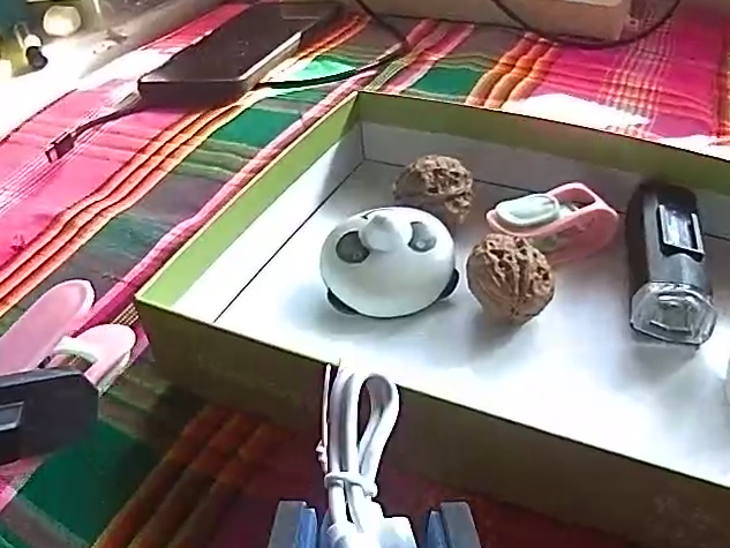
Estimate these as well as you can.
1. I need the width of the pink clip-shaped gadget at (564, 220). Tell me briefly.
The pink clip-shaped gadget at (564, 220) is roughly 2.6 cm across.
